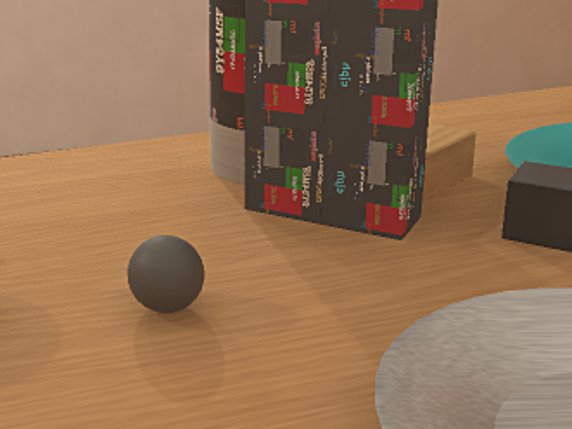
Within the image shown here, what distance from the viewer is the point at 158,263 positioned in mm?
427

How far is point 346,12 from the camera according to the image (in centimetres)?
50.2

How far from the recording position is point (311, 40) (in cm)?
51.6

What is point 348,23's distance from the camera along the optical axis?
0.50 m

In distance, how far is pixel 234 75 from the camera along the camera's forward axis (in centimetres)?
59.0

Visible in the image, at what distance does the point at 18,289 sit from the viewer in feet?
1.52
